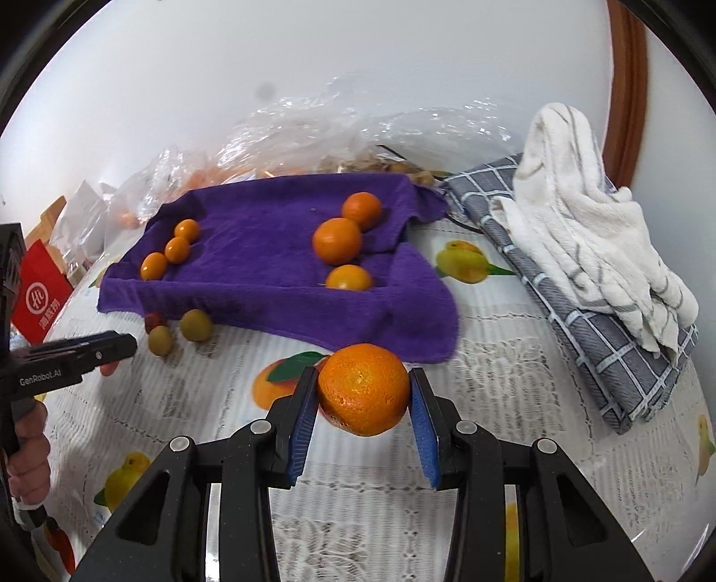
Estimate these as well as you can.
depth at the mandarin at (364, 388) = 0.10 meters
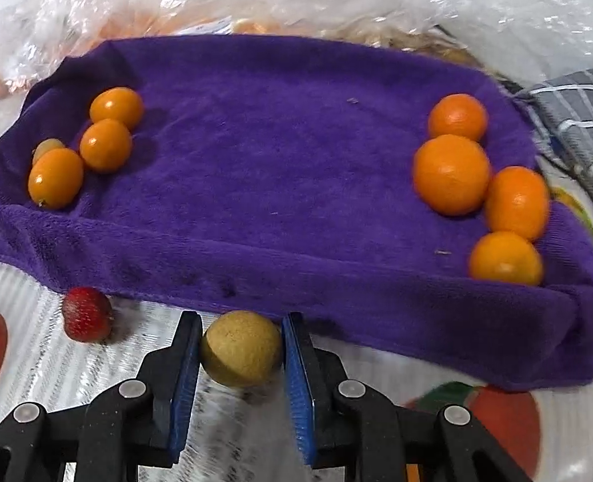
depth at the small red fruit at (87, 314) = 0.12 meters
